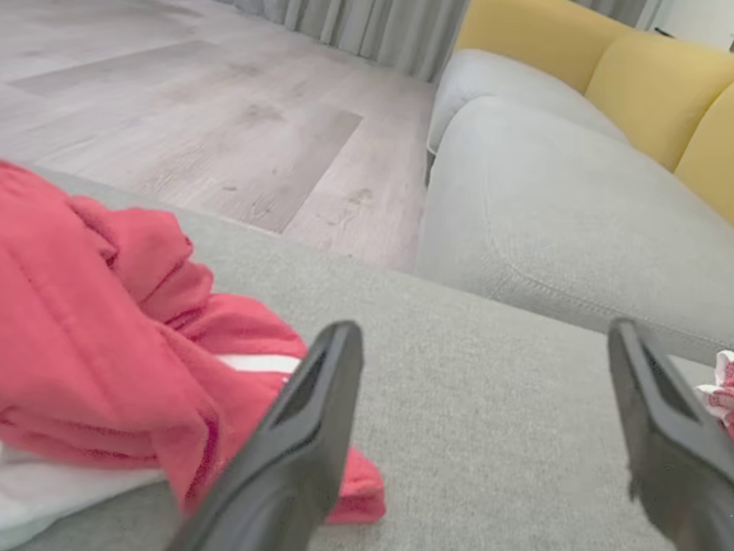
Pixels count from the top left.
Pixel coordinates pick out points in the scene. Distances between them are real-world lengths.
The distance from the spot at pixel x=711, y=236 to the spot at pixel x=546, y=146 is 32 centimetres.
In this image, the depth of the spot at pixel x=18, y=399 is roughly 17 centimetres.
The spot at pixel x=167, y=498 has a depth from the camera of 21 centimetres.
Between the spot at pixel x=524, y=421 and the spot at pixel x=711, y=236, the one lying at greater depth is the spot at pixel x=711, y=236.
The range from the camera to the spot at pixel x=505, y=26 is 262 centimetres.
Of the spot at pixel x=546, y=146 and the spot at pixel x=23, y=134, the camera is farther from the spot at pixel x=23, y=134.
